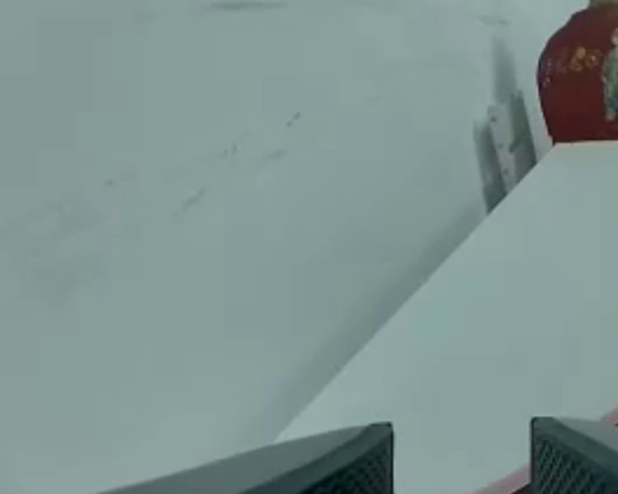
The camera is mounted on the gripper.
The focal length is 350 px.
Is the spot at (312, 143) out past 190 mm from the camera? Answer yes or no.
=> yes
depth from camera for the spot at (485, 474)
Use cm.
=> 15 cm
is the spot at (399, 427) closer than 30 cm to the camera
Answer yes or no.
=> yes
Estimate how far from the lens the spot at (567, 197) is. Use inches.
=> 15 in
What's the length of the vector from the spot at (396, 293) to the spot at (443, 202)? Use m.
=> 0.21 m
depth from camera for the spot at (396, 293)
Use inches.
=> 20 in
